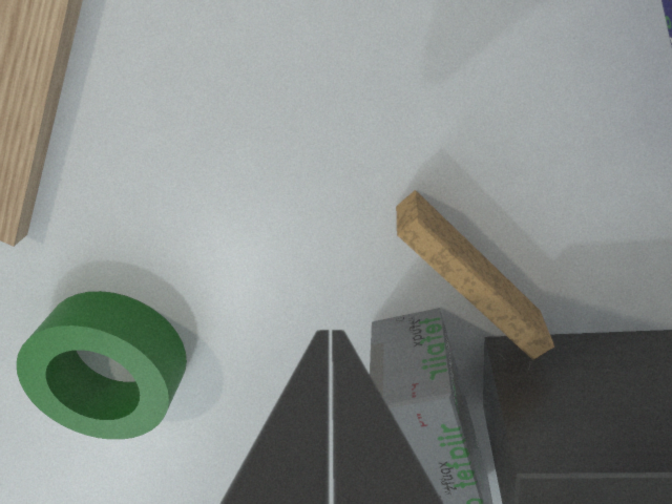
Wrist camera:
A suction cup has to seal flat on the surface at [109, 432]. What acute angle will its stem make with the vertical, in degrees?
0
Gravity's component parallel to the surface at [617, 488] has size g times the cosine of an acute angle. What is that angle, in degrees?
90
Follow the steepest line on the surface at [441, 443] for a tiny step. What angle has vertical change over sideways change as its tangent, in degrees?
0
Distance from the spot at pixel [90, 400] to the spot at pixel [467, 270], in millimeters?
142
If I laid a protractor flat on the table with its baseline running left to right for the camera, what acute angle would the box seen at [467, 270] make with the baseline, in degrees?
43
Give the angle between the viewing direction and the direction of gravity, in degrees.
31
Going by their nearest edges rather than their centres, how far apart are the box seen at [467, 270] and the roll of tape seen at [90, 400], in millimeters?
90
